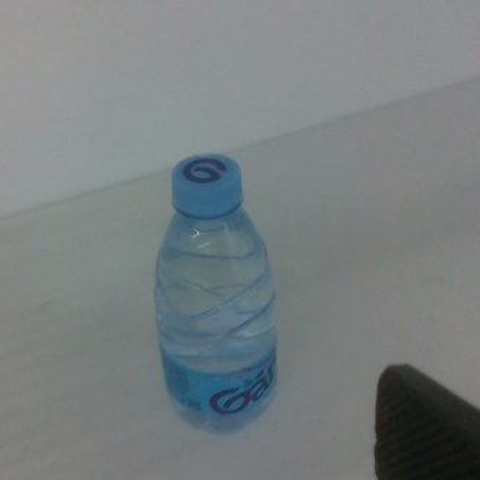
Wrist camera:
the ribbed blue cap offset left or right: 1.4 centimeters right.
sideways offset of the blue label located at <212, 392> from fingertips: 2.1 centimeters right.
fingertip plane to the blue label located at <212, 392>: 19.6 centimeters.
